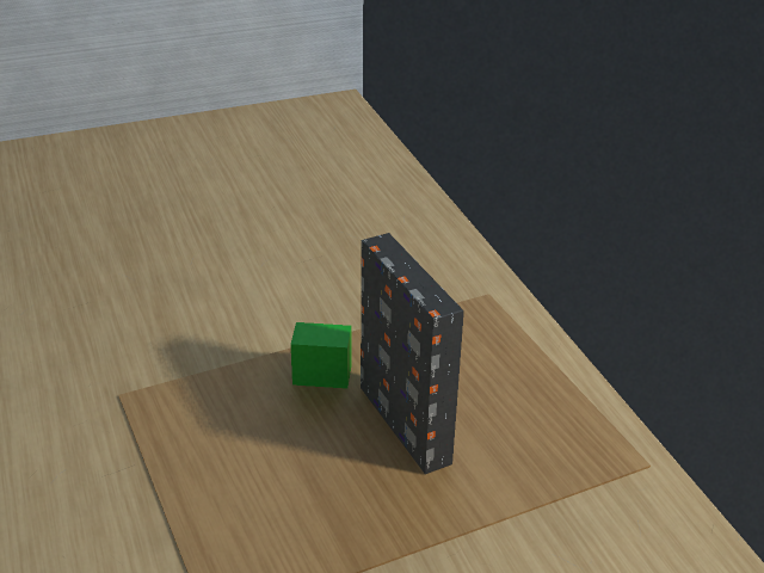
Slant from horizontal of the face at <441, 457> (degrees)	90 deg
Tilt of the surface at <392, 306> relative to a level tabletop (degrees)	90 deg
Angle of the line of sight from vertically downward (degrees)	55 deg
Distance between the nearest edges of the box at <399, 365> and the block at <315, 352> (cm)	1.3 cm
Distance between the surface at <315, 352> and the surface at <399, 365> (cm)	11.5 cm
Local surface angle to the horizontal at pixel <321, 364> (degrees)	90 deg
